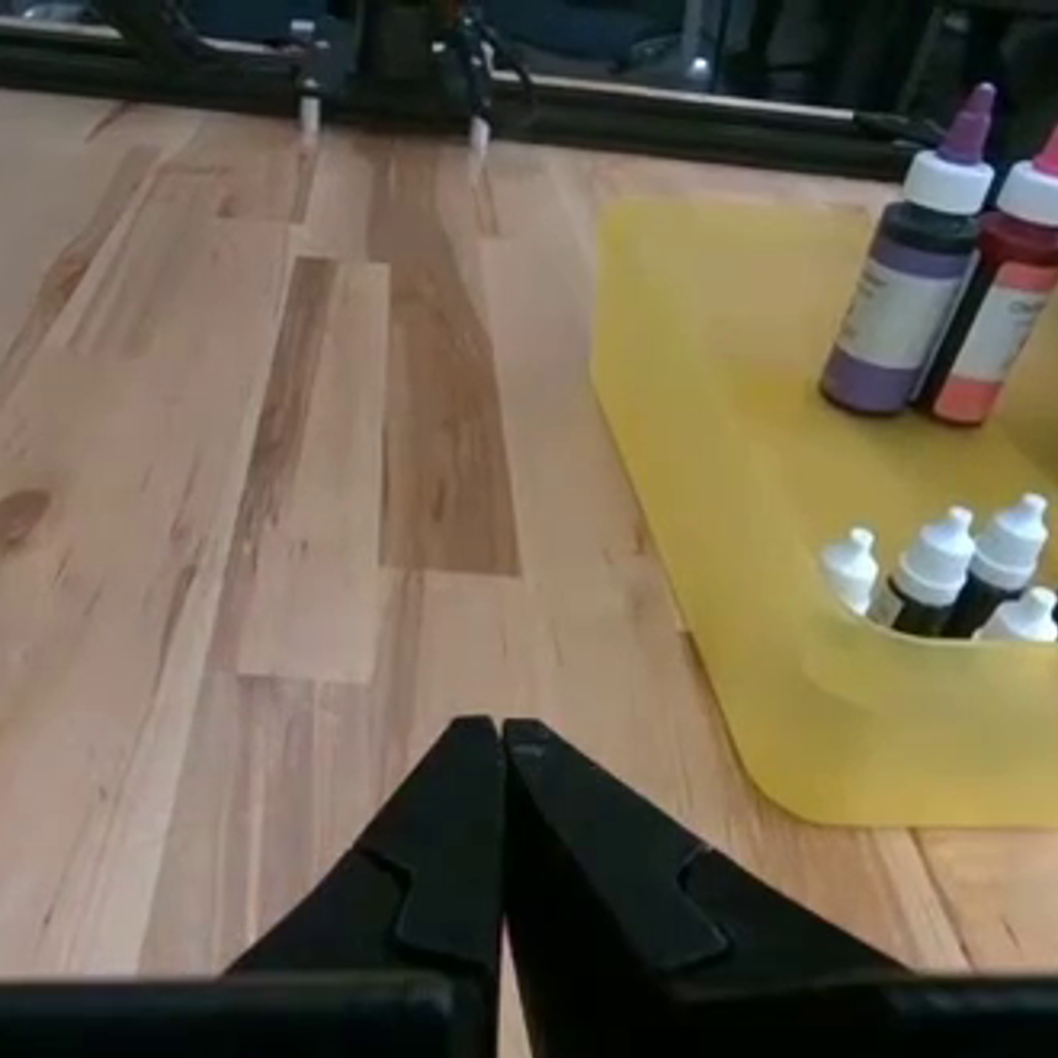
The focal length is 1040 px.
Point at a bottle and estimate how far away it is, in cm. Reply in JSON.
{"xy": [921, 254], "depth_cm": 37.5}
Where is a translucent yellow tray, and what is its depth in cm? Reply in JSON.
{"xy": [899, 732], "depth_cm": 22.8}
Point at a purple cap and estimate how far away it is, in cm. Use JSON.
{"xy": [973, 123], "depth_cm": 35.8}
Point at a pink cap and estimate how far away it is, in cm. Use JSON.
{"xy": [1056, 161], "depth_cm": 37.0}
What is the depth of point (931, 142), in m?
0.690
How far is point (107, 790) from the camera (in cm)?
23.8
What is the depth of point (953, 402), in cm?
41.3
